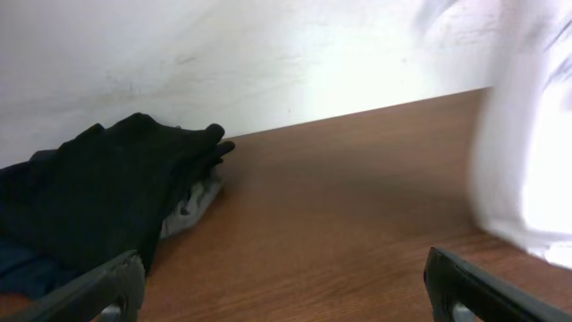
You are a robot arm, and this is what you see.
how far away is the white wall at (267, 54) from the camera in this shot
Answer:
56.7 cm.
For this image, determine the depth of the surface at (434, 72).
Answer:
66.0 cm.
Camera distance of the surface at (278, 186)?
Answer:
44.6 cm.
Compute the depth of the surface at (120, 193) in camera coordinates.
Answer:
37.2 cm.
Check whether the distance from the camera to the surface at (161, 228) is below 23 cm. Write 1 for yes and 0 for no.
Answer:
0
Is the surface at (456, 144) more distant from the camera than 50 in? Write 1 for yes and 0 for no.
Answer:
0
